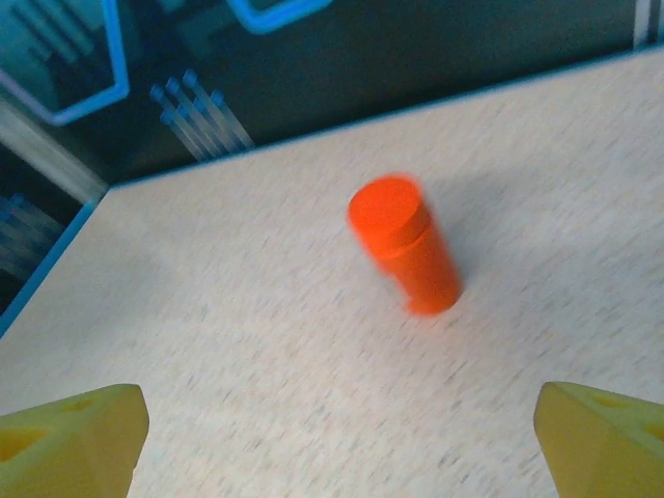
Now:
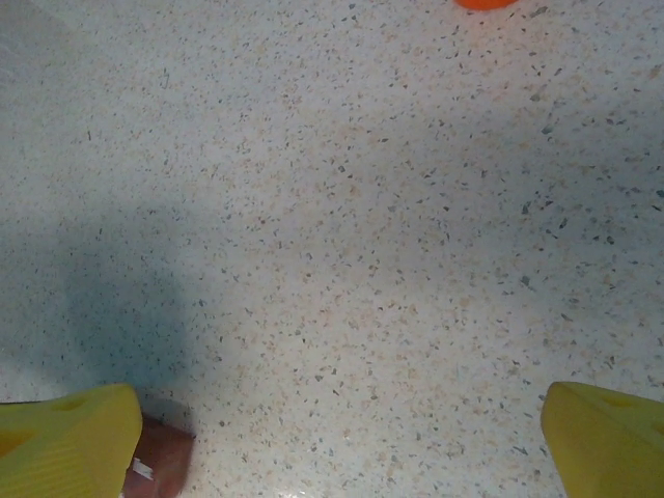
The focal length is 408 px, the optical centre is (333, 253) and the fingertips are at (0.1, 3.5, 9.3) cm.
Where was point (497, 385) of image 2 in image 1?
out of view
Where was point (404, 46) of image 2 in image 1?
[370, 328]
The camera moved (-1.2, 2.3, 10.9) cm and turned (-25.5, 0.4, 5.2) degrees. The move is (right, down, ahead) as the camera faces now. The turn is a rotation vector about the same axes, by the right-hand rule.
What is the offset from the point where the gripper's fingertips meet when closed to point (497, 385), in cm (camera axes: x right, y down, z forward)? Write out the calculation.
In image 1: out of view, so can't triangulate
Estimated depth ~ 16.9 cm
Right of the camera = (x - centre x) * depth / focal length = (497 - 333) * 16.9 / 408 = 6.8 cm
Down from the camera = (y - centre y) * depth / focal length = (385 - 253) * 16.9 / 408 = 5.5 cm
Offset = (right, down, depth) - fingertips = (6.8, 5.5, 16.9) - (0.1, 3.5, 9.3) = (6.7, 2.0, 7.6) cm
Is that point where the fingertips would close? no
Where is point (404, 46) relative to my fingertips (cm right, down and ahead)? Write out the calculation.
In image 1: (370, 328)
Lens distortion: small
Corrected for the turn = (370, 328) rotated by (25.5, -0.4, -5.2) degrees = (366, 140)
Disparity in y = 140 - 46 = 94 px
Pixels from centre = 140 - 253 = -113 px
Depth = (focal length * move down - pixels from centre * move ahead) / disparity = (408 * 2.3 - (-113) * 10.9) / 94 = (938.4 - (-1231.7)) / 94 = 2170.1 / 94 = 23.1 cm
Right of the camera = (x - centre x) * depth / focal length = (404 - 333) * 23.1 / 408 = 4.0 cm
Down from the camera = (y - centre y) * depth / focal length = (46 - 253) * 23.1 / 408 = -11.7 cm
Offset = (right, down, depth) - fingertips = (4.0, -11.7, 23.1) - (0.1, 3.5, 9.3) = (3.9, -15.2, 13.8) cm
Is that point where the fingertips would close? no
